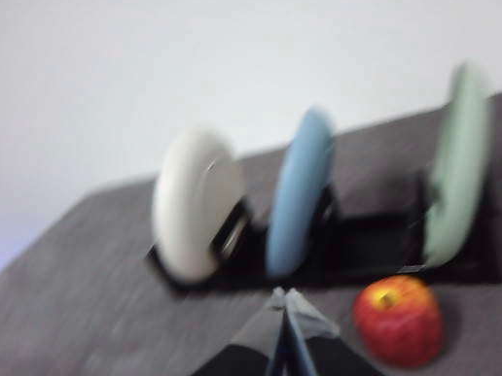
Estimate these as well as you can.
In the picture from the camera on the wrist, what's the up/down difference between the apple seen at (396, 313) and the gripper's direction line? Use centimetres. 12.4 cm down.
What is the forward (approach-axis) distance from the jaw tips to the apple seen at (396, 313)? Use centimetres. 18.3 cm.
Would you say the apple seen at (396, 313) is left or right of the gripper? Right.
